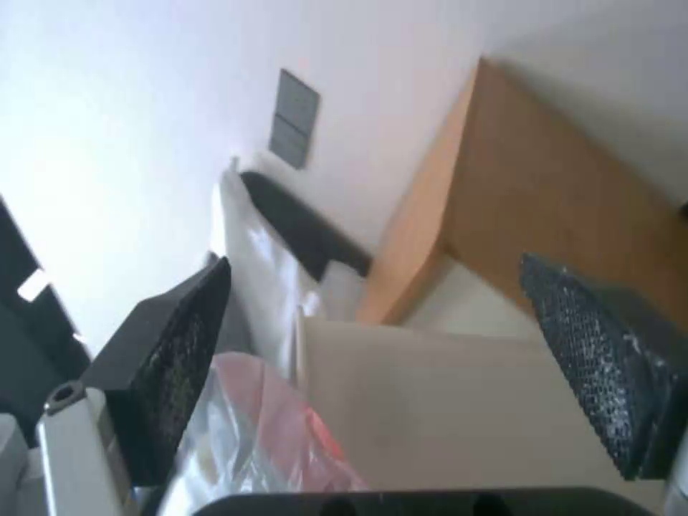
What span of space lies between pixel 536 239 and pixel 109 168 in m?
1.273

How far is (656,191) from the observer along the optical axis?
0.575m

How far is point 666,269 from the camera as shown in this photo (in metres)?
0.490

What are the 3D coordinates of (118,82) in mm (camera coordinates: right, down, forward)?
(-604, -355, 924)

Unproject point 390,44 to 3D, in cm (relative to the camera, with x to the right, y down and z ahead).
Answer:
(8.1, -28.4, 61.1)

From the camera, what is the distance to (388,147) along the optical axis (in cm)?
72.9

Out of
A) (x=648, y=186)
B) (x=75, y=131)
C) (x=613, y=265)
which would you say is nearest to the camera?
(x=613, y=265)

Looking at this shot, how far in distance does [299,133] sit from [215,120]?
23.6cm

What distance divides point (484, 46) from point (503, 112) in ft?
0.351

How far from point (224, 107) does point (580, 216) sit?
0.748 metres

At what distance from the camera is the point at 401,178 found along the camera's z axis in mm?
760

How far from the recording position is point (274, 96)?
0.763 meters

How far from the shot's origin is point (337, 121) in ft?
2.431

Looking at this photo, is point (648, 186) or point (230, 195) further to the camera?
point (230, 195)

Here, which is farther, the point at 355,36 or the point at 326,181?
the point at 326,181

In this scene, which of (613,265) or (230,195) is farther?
(230,195)

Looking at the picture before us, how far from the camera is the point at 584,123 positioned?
56.7 centimetres

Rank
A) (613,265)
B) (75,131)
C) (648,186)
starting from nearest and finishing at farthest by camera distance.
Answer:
(613,265)
(648,186)
(75,131)

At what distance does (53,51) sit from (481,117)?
1136mm

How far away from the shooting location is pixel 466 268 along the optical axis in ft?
1.215

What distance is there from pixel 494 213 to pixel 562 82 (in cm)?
27.8

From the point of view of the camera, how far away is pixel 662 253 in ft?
1.655

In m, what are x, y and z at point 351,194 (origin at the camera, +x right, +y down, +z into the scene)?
(0.018, -0.116, 0.841)
